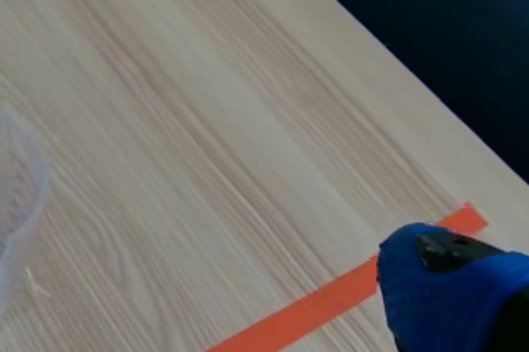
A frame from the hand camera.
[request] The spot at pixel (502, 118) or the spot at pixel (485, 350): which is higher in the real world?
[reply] The spot at pixel (485, 350) is higher.
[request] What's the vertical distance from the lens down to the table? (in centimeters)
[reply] The camera is at 31.0 centimetres.
